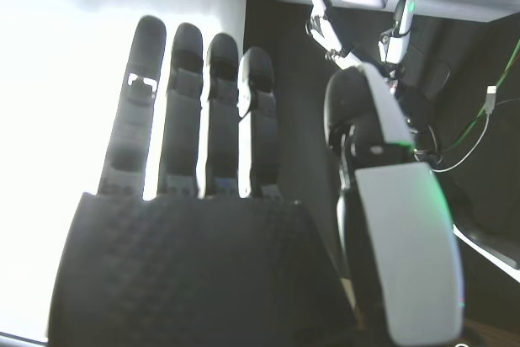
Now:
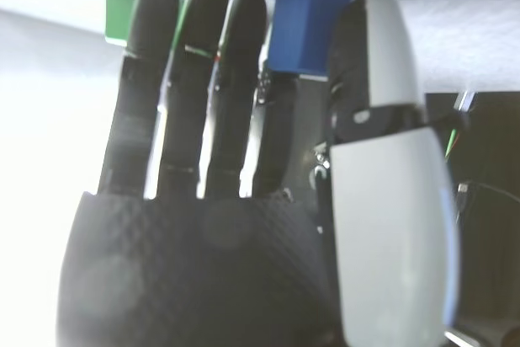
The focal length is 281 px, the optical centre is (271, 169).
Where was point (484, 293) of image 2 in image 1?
out of view
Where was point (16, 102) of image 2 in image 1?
[131, 24]
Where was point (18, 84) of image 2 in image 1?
[133, 10]
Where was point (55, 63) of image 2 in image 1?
out of view
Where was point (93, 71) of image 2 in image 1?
[184, 2]
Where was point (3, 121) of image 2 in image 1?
[123, 39]
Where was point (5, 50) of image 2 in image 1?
out of view
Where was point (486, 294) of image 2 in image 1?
out of view
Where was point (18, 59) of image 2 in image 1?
out of view
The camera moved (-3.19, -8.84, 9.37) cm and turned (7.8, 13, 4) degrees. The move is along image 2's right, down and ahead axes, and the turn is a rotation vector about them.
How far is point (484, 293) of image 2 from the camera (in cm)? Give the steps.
Same point in image 1: out of view, so can't triangulate
Depth by eye ≈ 102.8 cm
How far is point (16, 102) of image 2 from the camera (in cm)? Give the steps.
Same point in image 1: (131, 24)
Lens distortion: too large to triangulate
Depth by eye ≈ 39.0 cm
